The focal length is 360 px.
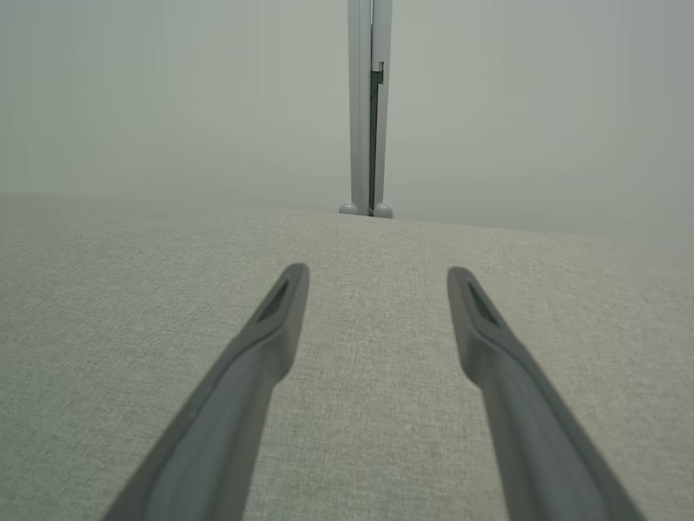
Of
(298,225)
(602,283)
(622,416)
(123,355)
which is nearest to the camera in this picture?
(622,416)

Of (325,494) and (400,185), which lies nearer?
(325,494)

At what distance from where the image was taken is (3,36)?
0.707m

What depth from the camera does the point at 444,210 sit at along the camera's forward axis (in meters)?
0.697

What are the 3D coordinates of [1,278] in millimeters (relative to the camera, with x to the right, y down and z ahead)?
(-293, 16, 317)

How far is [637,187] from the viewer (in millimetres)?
575

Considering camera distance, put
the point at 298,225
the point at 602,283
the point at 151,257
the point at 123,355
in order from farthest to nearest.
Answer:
1. the point at 298,225
2. the point at 151,257
3. the point at 602,283
4. the point at 123,355

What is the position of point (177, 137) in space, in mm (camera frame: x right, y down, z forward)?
(-336, -245, 730)

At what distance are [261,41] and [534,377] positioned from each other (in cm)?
69.1

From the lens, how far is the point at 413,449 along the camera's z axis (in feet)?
0.588

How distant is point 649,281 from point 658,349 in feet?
0.331

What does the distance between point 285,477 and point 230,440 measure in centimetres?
13.0

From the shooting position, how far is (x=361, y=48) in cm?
57.8

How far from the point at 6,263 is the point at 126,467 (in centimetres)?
27.6

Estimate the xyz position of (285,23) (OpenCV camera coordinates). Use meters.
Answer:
(-0.101, -0.389, 0.581)

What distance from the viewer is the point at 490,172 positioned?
2.078 ft

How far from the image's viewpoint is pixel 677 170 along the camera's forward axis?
0.541m

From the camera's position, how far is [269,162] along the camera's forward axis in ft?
2.336

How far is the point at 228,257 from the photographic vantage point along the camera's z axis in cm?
33.2

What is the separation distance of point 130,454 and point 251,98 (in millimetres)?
618

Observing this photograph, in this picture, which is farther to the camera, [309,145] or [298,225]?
[309,145]

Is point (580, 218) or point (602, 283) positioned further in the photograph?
point (580, 218)

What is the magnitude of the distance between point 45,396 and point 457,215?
64.4 centimetres
